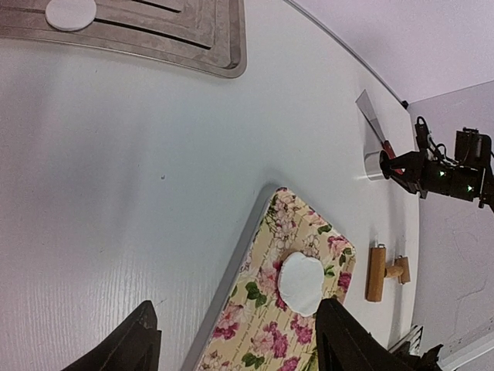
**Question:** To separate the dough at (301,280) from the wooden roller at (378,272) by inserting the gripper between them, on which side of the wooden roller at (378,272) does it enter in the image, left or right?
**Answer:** left

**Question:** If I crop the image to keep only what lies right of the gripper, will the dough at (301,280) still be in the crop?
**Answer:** yes

